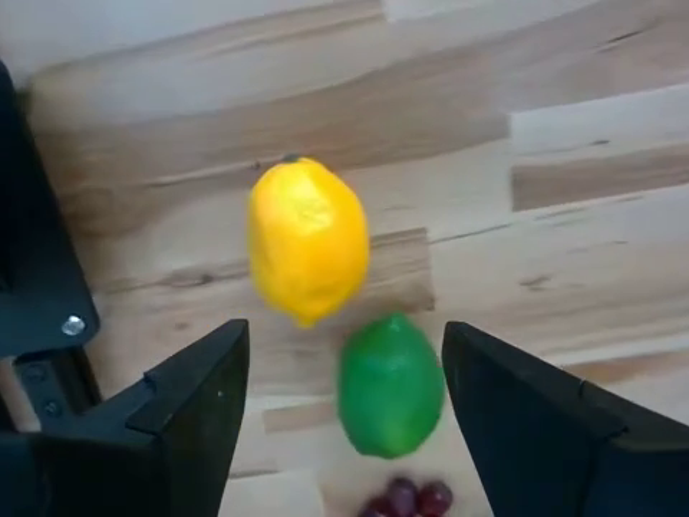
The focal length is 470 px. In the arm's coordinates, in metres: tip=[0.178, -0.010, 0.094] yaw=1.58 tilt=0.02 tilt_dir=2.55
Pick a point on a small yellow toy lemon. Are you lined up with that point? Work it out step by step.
Small yellow toy lemon: pixel (307, 224)
Spot straight below the gripper: (338, 250)
Gap right in the picture ≈ -0.012 m
Gap up in the picture ≈ 0.010 m
Picture right, in the arm's axes = (cos(yaw), sin(yaw)) = (cos(1.58), sin(1.58)) = (-0.009, 1.000)
Picture up, in the arm's axes = (-sin(yaw), cos(yaw)) = (-1.000, -0.009)
Move = gap right × picture right + gap up × picture up = -0.012 × (-0.009, 1.000) + 0.010 × (-1.000, -0.009) = (-0.010, -0.012) m
Goal = tip + move = (0.178, -0.010) + (-0.010, -0.012) = (0.168, -0.022) m
Distance to move = √((-0.010)² + (-0.012)²) = 0.016 m
Lined up (within 0.02 m)? 0.016 < 0.02, so yes
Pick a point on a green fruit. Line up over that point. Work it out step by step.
Green fruit: pixel (391, 378)
Spot straight below the gripper: (338, 250)
Gap right in the picture ≈ 0.023 m
Gap up in the picture ≈ -0.059 m
Picture right, in the arm's axes = (cos(yaw), sin(yaw)) = (cos(1.58), sin(1.58)) = (-0.009, 1.000)
Picture up, in the arm's axes = (-sin(yaw), cos(yaw)) = (-1.000, -0.009)
Move = gap right × picture right + gap up × picture up = 0.023 × (-0.009, 1.000) + (-0.059) × (-1.000, -0.009) = (0.059, 0.024) m
Goal = tip + move = (0.178, -0.010) + (0.059, 0.024) = (0.237, 0.014) m
Distance to move = √(0.059² + 0.024²) = 0.064 m
Lined up before moving (within 0.02 m)? 0.064 ≥ 0.02, so no
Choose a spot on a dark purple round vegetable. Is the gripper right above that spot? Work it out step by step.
Dark purple round vegetable: pixel (435, 496)
Spot straight below the gripper: (338, 250)
Gap right in the picture ≈ 0.059 m
Gap up in the picture ≈ -0.156 m
Picture right, in the arm's axes = (cos(yaw), sin(yaw)) = (cos(1.58), sin(1.58)) = (-0.009, 1.000)
Picture up, in the arm's axes = (-sin(yaw), cos(yaw)) = (-1.000, -0.009)
Move = gap right × picture right + gap up × picture up = 0.059 × (-0.009, 1.000) + (-0.156) × (-1.000, -0.009) = (0.155, 0.060) m
Goal = tip + move = (0.178, -0.010) + (0.155, 0.060) = (0.333, 0.050) m
Distance to move = √(0.155² + 0.060²) = 0.166 m
Lined up (within 0.02 m)? 0.166 ≥ 0.02, so no
